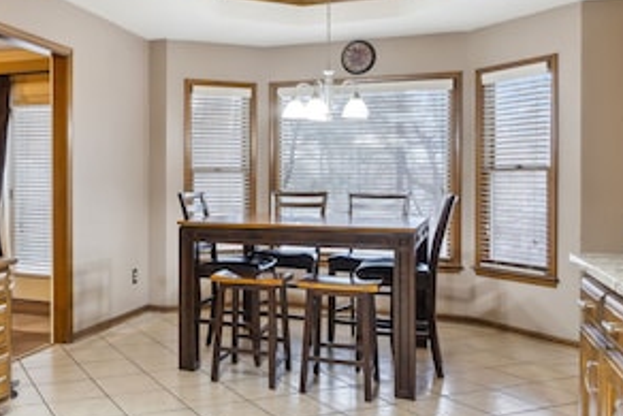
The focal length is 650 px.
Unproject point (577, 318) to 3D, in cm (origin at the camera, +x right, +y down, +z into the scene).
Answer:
(185, 81, 519)

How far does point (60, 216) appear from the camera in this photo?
4.53 meters

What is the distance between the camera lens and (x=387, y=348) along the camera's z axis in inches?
199

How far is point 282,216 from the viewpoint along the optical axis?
5.40 m

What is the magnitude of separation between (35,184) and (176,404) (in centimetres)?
318

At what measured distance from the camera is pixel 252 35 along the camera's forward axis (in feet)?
18.7

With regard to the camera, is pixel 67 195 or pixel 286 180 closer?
pixel 67 195

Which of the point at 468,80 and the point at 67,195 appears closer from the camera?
the point at 67,195

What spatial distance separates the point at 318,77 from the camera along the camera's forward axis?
611 cm

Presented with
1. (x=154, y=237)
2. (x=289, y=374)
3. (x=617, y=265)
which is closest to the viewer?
(x=617, y=265)

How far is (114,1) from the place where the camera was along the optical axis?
455 centimetres

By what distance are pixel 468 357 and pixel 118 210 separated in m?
2.88

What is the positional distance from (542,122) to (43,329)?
4.25 meters

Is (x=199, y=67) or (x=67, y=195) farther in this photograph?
(x=199, y=67)

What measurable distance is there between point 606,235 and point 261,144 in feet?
9.31

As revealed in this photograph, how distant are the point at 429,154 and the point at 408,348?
2.56m

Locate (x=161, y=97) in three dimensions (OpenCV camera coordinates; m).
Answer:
(-1.37, -1.00, 5.74)

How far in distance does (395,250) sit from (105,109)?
103 inches

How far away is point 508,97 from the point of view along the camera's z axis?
5661mm

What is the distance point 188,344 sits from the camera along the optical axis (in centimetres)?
410

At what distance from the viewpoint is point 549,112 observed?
537 cm

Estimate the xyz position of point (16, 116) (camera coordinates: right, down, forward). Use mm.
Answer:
(-2762, -866, 5689)

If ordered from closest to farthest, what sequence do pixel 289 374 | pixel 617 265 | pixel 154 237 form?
pixel 617 265
pixel 289 374
pixel 154 237
